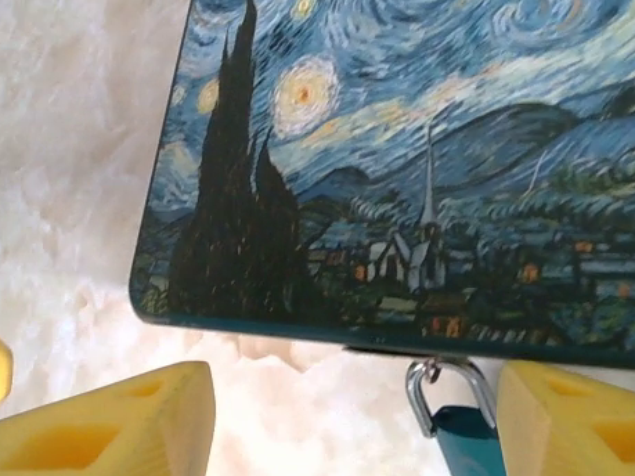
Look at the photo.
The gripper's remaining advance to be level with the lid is 34 millimetres.
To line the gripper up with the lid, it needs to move 27 millimetres right.
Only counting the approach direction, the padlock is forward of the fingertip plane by 25 millimetres.
